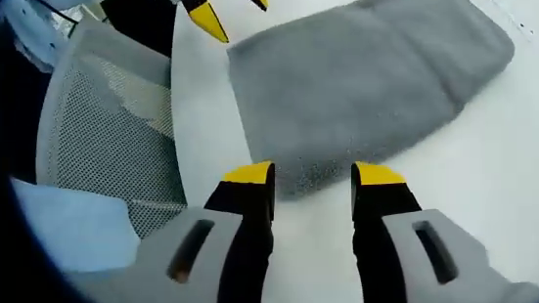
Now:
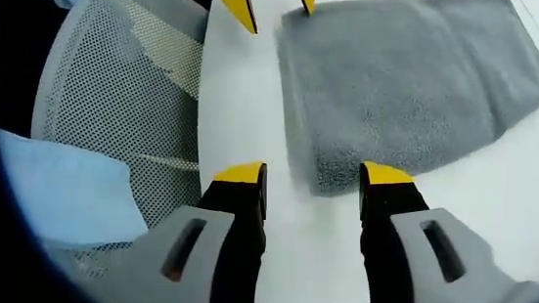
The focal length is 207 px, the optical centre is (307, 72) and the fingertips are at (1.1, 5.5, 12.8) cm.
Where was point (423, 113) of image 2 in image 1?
[370, 109]
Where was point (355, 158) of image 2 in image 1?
[309, 162]
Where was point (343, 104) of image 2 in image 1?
[293, 115]
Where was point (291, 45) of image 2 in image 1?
[240, 74]
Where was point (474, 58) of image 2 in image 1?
[416, 44]
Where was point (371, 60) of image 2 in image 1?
[311, 72]
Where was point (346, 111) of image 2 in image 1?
[297, 122]
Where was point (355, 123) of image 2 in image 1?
[306, 131]
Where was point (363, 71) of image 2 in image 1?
[306, 83]
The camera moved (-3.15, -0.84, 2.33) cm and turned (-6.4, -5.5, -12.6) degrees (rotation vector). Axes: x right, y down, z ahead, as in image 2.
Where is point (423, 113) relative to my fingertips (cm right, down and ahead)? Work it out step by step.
Same point in image 1: (370, 109)
Lens distortion: too large to triangulate
Depth by eye ~ 15.1 cm
Right of the camera ~ 9.7 cm
Down from the camera ~ 3.5 cm
From the fingertips = (right, down, depth) - fingertips = (9.7, 3.5, 15.1) - (1.1, 5.5, 12.8) = (8.6, -2.0, 2.3) cm
Would the fingertips close on that exact spot? no
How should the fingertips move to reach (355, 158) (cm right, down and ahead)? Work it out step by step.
Same point in image 1: (309, 162)
Lens distortion: too large to triangulate
Depth by eye ~ 14.5 cm
Right of the camera ~ 3.7 cm
Down from the camera ~ 6.7 cm
From the fingertips = (right, down, depth) - fingertips = (3.7, 6.7, 14.5) - (1.1, 5.5, 12.8) = (2.6, 1.2, 1.7) cm
Would the fingertips close on that exact spot? no
